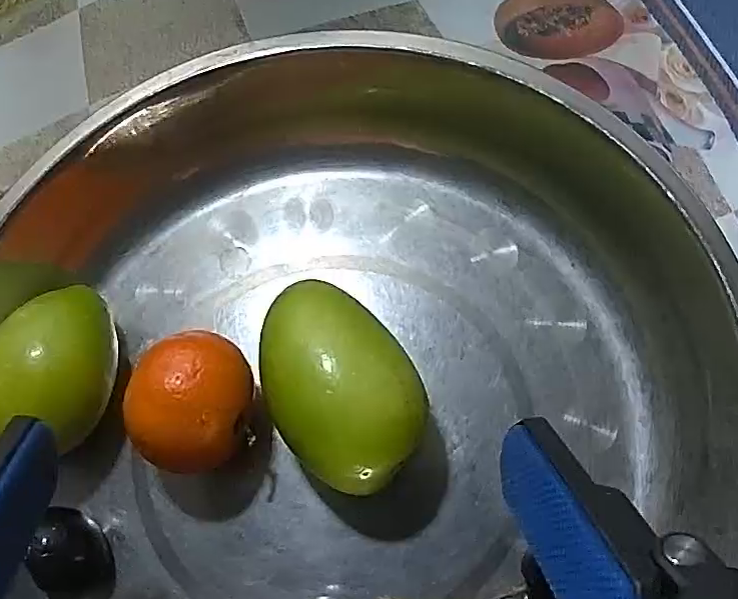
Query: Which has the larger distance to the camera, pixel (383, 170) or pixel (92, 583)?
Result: Pixel (383, 170).
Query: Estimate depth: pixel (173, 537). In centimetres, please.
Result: 15.8 centimeters.
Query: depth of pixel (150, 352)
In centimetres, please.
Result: 14.4 centimeters.
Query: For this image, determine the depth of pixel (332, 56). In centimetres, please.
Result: 17.3 centimeters.
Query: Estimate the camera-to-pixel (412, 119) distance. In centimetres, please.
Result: 18.1 centimeters.
